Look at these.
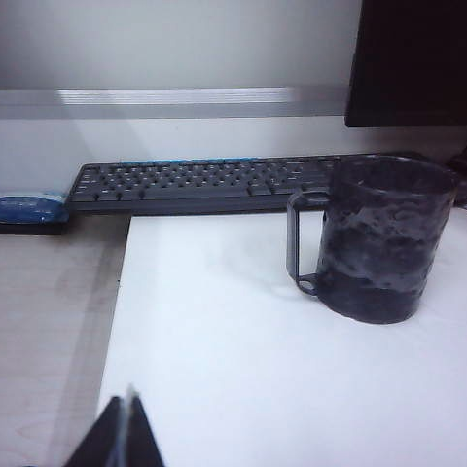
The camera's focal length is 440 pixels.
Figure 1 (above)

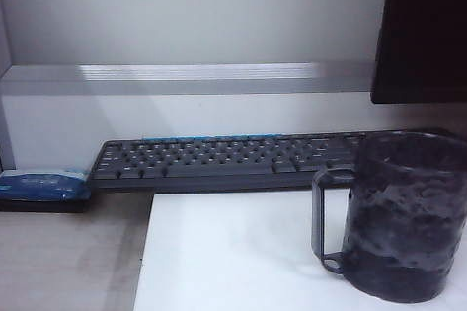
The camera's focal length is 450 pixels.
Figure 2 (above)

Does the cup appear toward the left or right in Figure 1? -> Right.
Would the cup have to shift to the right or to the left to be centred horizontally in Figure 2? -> Left.
